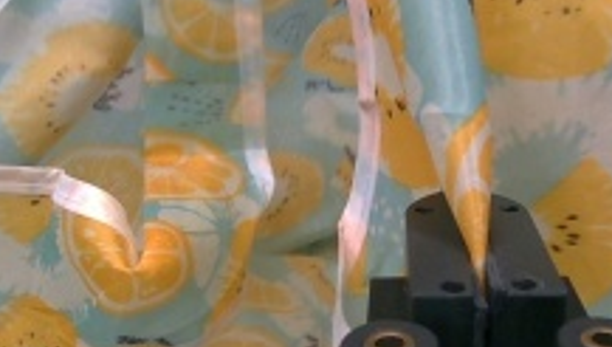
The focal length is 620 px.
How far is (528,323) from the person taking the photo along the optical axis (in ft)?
0.24

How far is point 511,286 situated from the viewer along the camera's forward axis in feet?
0.24

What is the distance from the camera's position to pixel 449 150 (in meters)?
0.09

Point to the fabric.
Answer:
(548, 43)

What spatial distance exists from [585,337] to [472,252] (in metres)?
0.02

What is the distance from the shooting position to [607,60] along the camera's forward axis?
14.0 centimetres

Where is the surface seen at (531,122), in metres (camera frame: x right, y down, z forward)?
(0.057, -0.013, 0.147)

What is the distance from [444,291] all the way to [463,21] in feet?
0.14

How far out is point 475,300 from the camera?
0.250 ft

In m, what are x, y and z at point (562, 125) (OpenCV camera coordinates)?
(0.064, -0.012, 0.146)

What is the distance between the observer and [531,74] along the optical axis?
0.472 feet

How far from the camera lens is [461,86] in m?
0.09

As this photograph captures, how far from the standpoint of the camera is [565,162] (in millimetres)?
150
